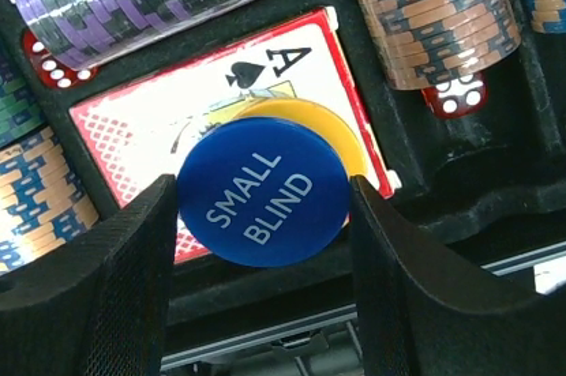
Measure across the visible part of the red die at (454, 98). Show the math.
Actual size: about 1.8 cm
Edges: (430, 107), (485, 88)
Size in the image = sqrt((485 - 430)^2 + (107 - 88)^2) = 58 px
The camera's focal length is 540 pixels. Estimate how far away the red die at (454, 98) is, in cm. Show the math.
Depth = focal length * actual size / size in the image = 540 * 1.8 / 58 = 16.8 cm
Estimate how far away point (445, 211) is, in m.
0.166
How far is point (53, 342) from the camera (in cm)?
6.5
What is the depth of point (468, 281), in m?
0.075
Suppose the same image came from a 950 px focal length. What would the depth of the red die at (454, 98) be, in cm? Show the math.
Depth = focal length * actual size / size in the image = 950 * 1.8 / 58 = 29.5 cm
